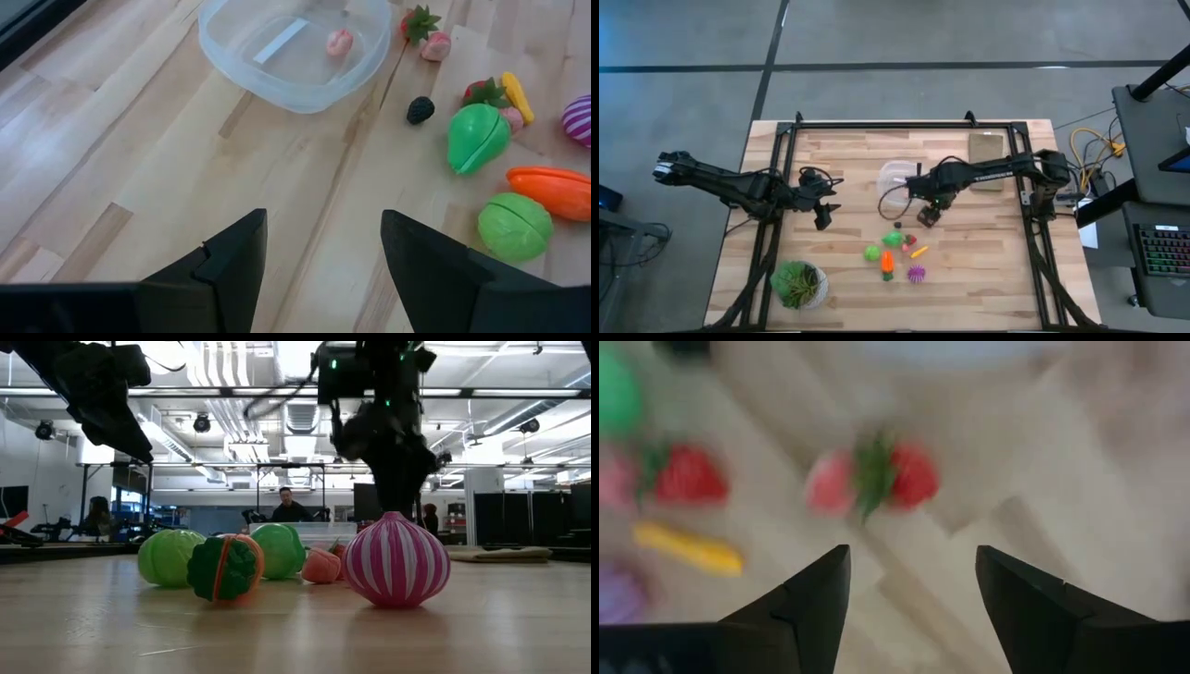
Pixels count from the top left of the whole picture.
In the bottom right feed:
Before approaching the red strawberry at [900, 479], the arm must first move 0.7 centimetres left and 1.7 centimetres up.
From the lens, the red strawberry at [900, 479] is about 14.7 centimetres away.
